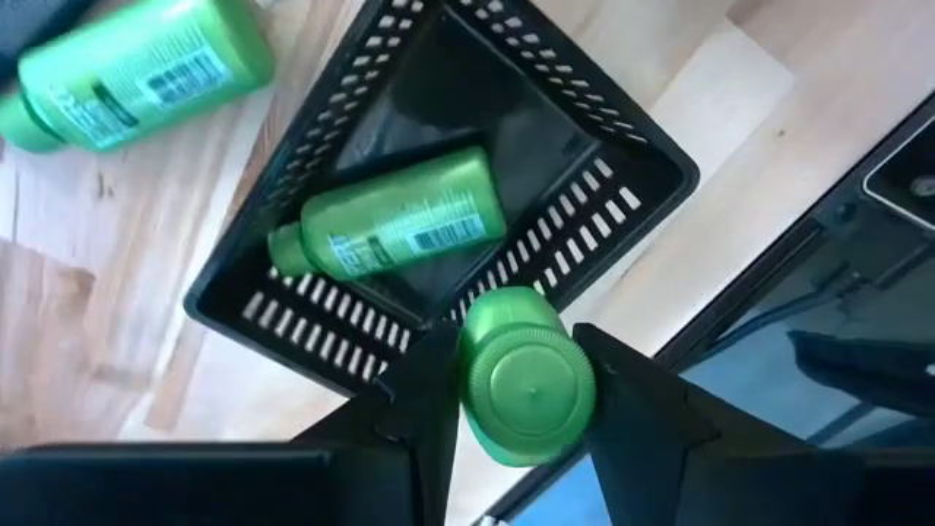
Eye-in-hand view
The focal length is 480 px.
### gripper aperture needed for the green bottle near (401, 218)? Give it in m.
0.038 meters

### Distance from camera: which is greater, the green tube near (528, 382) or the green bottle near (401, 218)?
the green bottle

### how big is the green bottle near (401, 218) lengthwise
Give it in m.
0.092 meters

